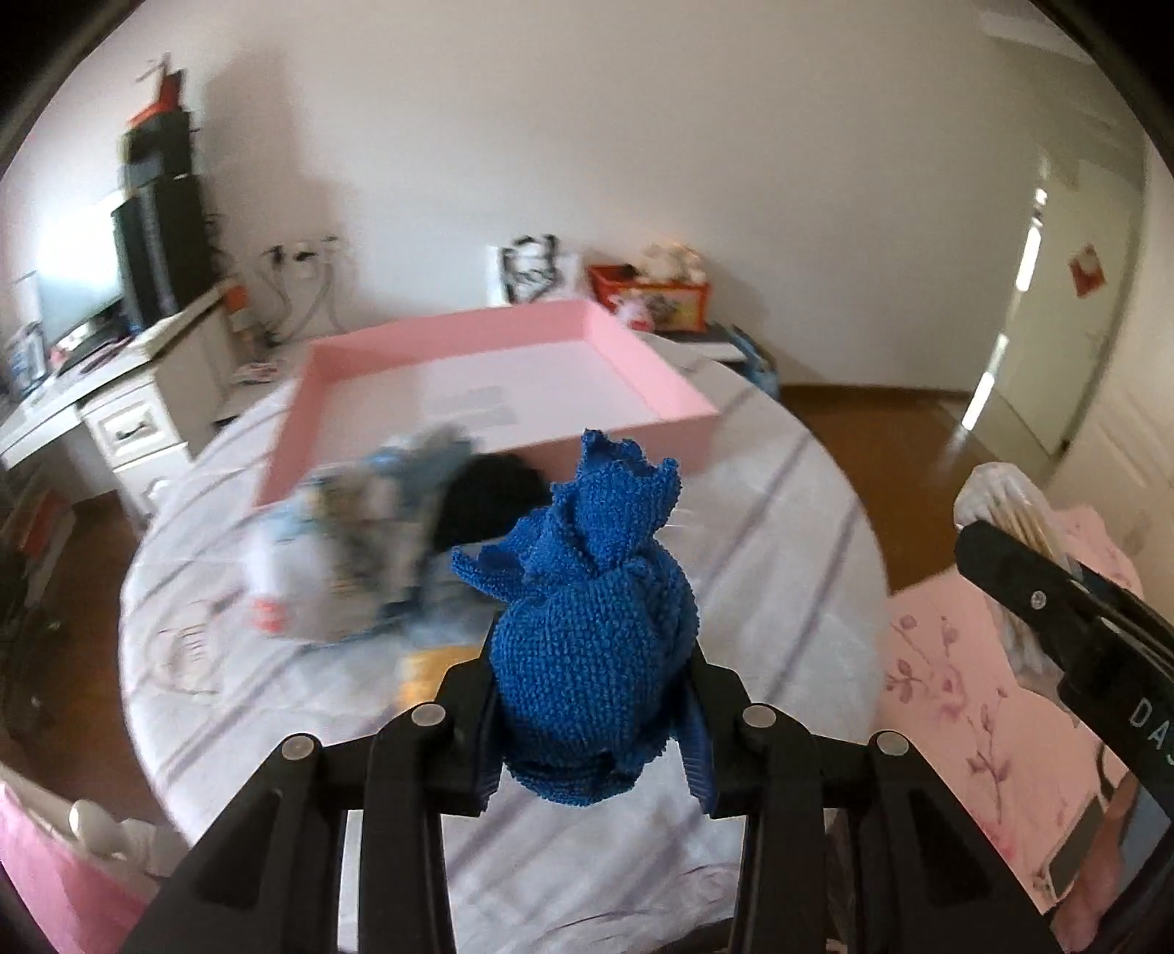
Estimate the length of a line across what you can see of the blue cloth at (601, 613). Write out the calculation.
Physical size ≈ 4.3 cm
Edge pixels: (491, 644), (690, 589)
Apparent size = sqrt((690 - 491)^2 + (644 - 589)^2) = 206 px
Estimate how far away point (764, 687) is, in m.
0.164
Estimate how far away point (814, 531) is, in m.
0.228
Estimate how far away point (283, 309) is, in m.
1.092
